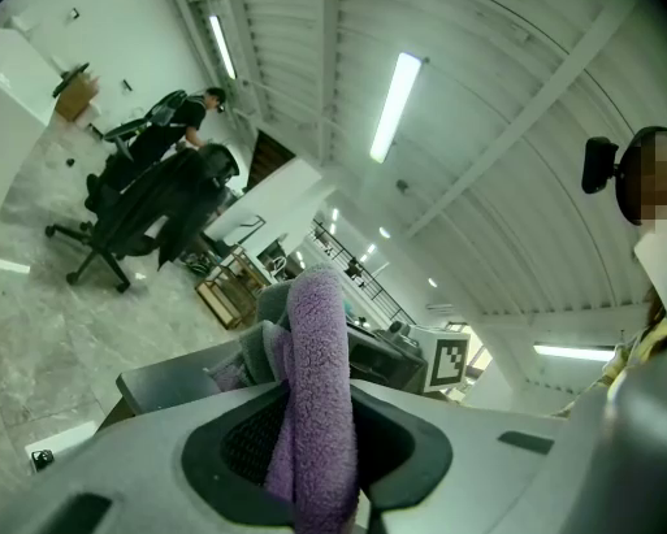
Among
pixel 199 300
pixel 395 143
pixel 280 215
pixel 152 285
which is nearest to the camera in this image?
pixel 152 285

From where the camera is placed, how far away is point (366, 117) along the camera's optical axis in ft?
7.256

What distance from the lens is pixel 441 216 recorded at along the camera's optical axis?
2.467 m

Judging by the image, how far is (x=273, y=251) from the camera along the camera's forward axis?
11.802 feet

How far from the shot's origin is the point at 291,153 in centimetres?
379.8

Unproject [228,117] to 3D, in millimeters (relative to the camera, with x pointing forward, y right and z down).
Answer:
(3852, -2459, -3779)

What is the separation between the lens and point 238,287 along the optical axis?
2398 mm

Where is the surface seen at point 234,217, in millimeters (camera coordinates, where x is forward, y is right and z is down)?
(3255, -1761, -926)

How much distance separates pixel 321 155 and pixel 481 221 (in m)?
2.586

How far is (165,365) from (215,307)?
2242 millimetres

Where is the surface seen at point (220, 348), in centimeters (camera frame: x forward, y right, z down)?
(27.8, -18.7, 13.6)

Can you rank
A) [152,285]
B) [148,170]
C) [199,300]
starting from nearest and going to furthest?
[148,170], [152,285], [199,300]

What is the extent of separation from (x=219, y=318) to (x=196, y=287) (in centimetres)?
48.2

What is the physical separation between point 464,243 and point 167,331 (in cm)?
336.3

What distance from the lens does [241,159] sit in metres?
4.771

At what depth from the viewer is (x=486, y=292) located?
2.646 m

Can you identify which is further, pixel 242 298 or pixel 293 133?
pixel 293 133

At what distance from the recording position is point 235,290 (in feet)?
8.054

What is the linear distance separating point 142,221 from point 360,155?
9.516 feet

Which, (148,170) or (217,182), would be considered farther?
(217,182)

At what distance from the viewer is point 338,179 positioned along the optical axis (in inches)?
129.56

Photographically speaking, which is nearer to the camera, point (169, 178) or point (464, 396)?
point (169, 178)

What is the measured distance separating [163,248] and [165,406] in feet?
4.621
